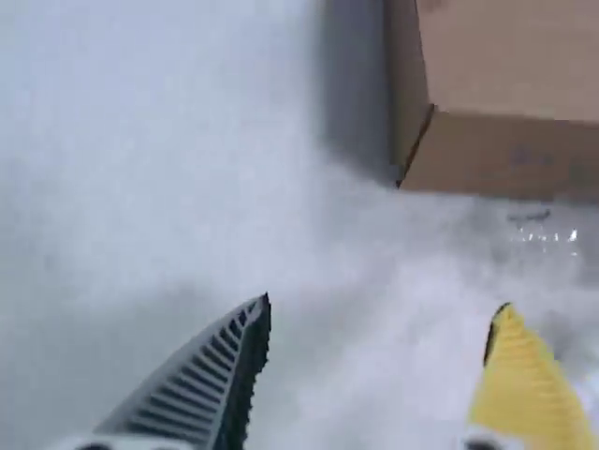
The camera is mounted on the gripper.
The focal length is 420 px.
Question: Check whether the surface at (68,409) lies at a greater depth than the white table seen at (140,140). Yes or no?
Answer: No

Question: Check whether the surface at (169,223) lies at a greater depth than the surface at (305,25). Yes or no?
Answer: No

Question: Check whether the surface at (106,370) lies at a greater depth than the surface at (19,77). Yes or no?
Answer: No

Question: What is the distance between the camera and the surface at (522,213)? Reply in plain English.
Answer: 7.2 inches or so.

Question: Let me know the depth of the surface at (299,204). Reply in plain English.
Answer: 7.0 inches.

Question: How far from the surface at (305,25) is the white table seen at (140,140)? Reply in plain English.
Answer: About 3.9 inches apart.

